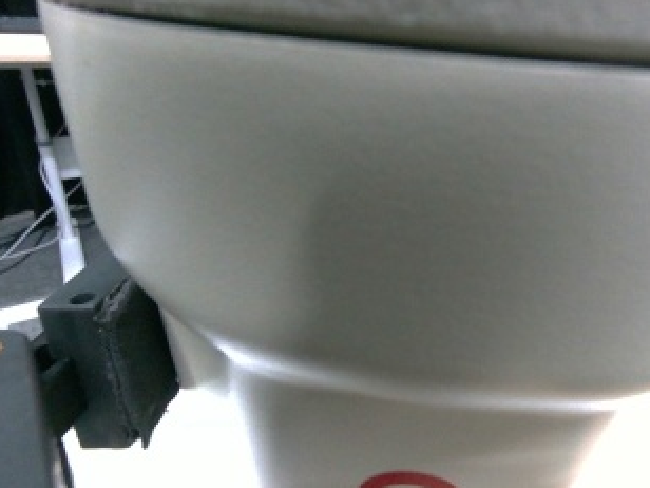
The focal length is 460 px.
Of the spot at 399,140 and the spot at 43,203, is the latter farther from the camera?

yes

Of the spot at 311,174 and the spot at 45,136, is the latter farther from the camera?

yes

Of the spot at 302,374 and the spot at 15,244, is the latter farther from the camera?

yes

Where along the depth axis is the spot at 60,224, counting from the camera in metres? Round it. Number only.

1.7

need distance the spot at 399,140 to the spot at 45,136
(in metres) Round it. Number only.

1.8

